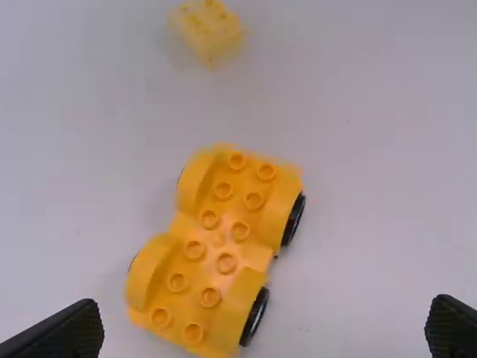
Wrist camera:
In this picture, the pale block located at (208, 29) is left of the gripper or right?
I'm going with left.
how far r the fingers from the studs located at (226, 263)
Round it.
The studs located at (226, 263) is 6 centimeters away.
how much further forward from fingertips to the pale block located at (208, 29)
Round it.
17 centimeters or so.
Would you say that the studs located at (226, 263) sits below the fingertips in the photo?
No.
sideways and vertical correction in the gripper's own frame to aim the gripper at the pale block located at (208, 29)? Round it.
It's 4 centimeters left and 7 centimeters up in the gripper's frame.
